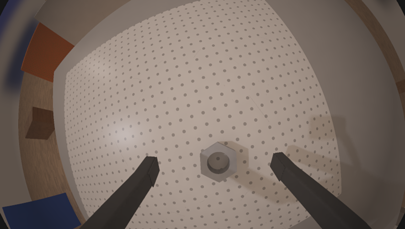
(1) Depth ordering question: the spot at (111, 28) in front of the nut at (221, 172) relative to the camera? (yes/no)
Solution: no
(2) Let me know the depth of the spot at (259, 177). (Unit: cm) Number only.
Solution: 12.6
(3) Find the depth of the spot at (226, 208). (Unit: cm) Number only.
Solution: 12.5
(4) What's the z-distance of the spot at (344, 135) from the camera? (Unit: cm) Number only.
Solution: 11.9
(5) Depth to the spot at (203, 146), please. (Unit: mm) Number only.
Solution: 137
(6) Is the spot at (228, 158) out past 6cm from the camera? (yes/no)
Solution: yes
